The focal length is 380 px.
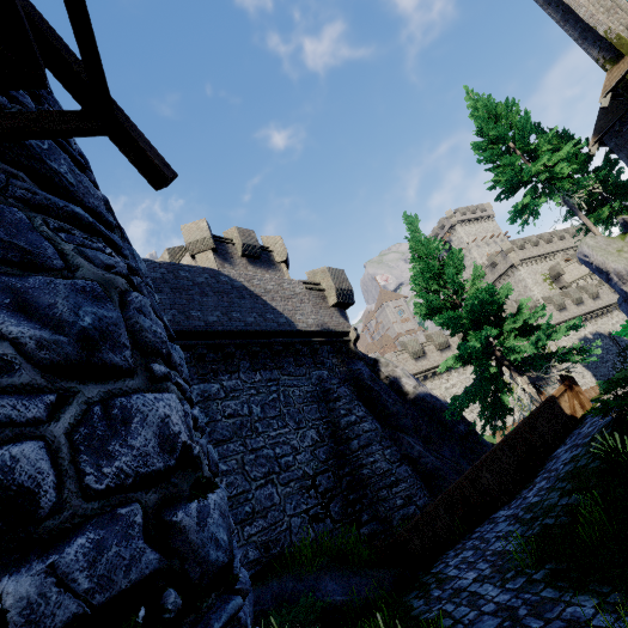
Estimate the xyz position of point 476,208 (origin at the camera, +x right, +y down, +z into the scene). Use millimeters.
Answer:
(32833, -21101, 75906)

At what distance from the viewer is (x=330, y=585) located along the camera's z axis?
8.76 metres

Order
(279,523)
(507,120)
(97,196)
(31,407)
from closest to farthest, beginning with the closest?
(31,407)
(97,196)
(279,523)
(507,120)

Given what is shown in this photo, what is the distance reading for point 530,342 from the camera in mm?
13117

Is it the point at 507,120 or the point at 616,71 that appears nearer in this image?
the point at 616,71

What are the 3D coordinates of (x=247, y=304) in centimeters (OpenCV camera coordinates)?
(-235, -33, 1371)

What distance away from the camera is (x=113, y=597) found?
1.38m

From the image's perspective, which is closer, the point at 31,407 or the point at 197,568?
the point at 31,407

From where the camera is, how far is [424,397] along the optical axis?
654 inches

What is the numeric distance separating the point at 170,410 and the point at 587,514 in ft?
26.4

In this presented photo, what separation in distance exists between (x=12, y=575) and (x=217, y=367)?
11085mm

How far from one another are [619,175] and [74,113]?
92.9ft

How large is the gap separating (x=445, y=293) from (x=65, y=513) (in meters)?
15.8

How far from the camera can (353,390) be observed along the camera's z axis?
51.9ft

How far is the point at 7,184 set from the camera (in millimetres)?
2387

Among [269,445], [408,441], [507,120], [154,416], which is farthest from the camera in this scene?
[507,120]

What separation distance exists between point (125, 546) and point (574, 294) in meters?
52.2

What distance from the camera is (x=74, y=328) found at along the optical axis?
1753 millimetres

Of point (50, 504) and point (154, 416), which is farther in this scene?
point (154, 416)

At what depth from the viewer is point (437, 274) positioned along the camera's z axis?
51.2ft

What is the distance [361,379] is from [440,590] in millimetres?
8998

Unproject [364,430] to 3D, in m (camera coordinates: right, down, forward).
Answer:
(1.82, 4.15, 13.55)

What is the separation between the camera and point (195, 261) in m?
20.4
